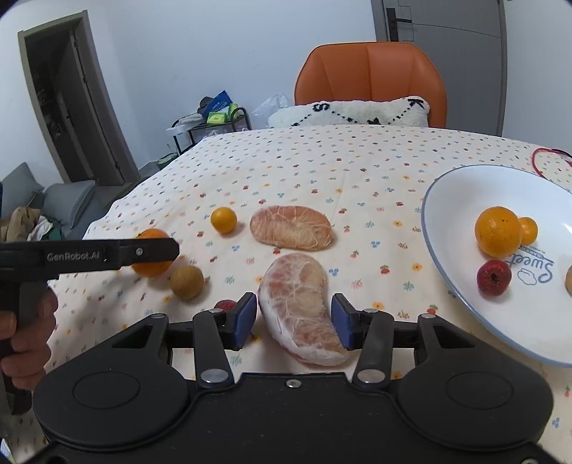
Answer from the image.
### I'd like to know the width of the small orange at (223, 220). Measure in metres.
0.024

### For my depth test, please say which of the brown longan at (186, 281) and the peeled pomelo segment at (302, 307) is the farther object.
brown longan

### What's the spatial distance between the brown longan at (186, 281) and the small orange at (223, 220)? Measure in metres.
0.075

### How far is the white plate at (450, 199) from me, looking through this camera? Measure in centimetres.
19.0

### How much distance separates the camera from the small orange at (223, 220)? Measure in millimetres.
240

